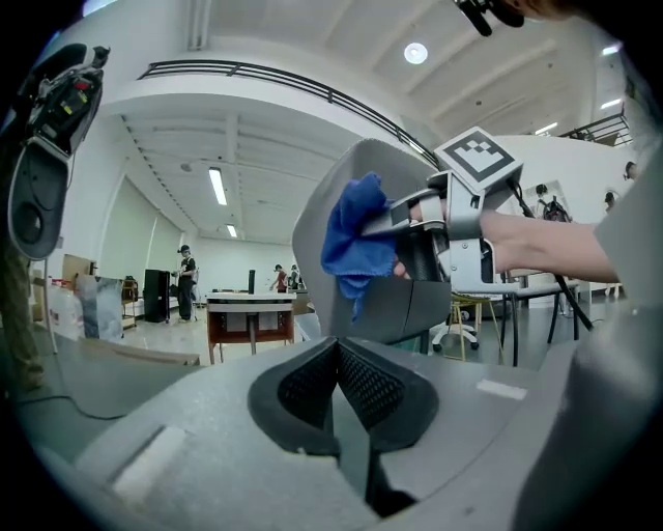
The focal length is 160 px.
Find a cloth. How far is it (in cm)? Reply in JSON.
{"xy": [355, 238], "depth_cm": 19.5}
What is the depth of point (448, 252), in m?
0.136
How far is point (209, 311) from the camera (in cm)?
83.2
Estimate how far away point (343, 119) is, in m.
1.563
